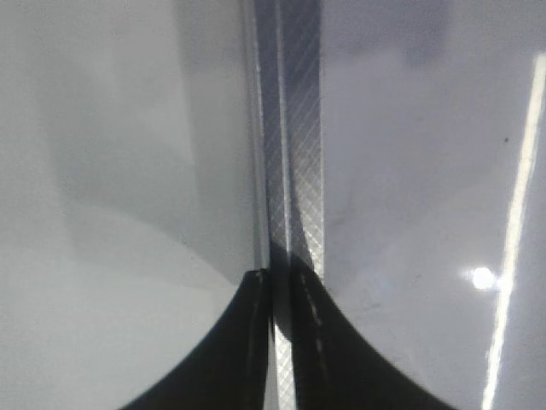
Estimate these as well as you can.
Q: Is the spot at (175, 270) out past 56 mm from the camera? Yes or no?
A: yes
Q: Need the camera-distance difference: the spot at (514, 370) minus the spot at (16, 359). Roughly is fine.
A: 36 mm
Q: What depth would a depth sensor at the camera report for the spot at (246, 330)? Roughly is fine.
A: 85 mm
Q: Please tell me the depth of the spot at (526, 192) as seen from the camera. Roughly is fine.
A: 121 mm
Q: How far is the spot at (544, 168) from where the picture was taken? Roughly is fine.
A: 120 mm
